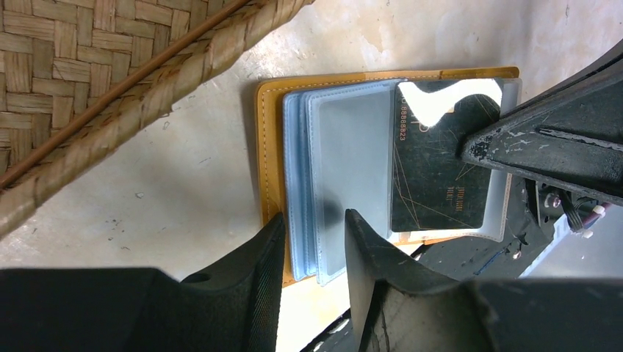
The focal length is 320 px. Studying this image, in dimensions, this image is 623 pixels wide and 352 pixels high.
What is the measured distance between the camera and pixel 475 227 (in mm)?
188

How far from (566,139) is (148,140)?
183mm

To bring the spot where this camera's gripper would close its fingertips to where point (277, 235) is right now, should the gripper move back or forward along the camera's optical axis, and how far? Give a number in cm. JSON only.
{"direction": "back", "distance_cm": 3.7}

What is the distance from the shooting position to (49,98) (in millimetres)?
99

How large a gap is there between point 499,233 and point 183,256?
177 mm

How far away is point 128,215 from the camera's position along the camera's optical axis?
122 millimetres

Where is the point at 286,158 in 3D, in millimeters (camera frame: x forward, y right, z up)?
(136, -13, 7)

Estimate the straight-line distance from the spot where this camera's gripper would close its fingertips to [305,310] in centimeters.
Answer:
6.9

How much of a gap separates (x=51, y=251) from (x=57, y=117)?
0.163 feet

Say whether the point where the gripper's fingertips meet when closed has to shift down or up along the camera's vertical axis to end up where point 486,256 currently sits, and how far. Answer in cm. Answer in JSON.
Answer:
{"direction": "down", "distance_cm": 4.6}

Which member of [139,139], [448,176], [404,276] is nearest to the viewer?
[404,276]

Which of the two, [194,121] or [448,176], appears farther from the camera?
[448,176]

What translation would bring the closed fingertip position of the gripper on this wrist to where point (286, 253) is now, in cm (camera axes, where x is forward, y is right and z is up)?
(0.7, -1.5, -1.9)

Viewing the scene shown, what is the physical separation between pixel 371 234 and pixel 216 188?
0.069 m

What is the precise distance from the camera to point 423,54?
168 millimetres

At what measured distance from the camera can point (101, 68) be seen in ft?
0.337

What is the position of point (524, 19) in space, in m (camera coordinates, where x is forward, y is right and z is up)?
(0.198, 0.131, 0.099)

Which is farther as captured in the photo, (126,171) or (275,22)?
(126,171)

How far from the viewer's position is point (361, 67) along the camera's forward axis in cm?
15.2

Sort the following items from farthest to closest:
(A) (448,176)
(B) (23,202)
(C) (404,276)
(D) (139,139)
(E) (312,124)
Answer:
(A) (448,176)
(E) (312,124)
(D) (139,139)
(C) (404,276)
(B) (23,202)

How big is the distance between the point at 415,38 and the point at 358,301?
0.438 ft

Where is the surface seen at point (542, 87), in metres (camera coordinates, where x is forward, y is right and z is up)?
(0.230, 0.166, 0.065)

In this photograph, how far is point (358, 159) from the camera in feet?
0.511

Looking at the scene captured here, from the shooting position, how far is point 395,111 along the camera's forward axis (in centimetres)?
15.9

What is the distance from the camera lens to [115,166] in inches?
4.53

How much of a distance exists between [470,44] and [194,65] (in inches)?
6.86

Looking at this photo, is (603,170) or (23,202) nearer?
(23,202)
